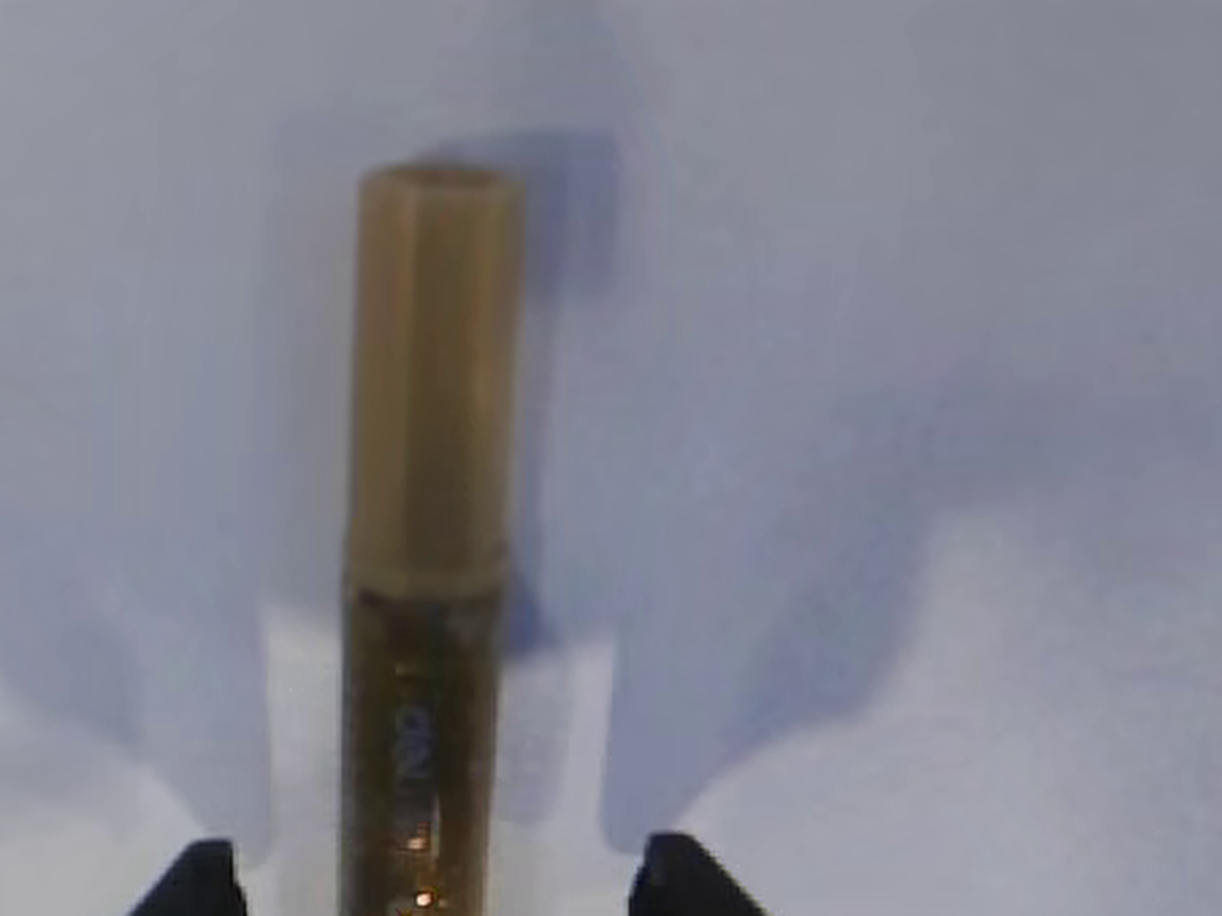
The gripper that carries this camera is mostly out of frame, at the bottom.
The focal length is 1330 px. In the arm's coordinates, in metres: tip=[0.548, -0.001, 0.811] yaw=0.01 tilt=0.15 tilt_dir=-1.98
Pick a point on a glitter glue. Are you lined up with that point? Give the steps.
Glitter glue: pixel (418, 814)
Spot straight below the gripper: (433, 856)
Offset right in the image ≈ -0.002 m
Offset up in the image ≈ 0.004 m
Image right, in the arm's axes = (cos(yaw), sin(yaw)) = (cos(0.01), sin(0.01)) = (1.000, 0.010)
Image up, in the arm's axes = (-sin(yaw), cos(yaw)) = (-0.010, 1.000)
Move = offset right * image right + offset up * image up = -0.002 * (1.000, 0.010) + 0.004 * (-0.010, 1.000) = (-0.002, 0.004) m
Target = tip + move = (0.548, -0.001) + (-0.002, 0.004) = (0.546, 0.003) m
Distance to move = sqrt((-0.002)^2 + 0.004^2) = 0.004 m
Lined up (within 0.02 m)? 0.004 < 0.02, so yes
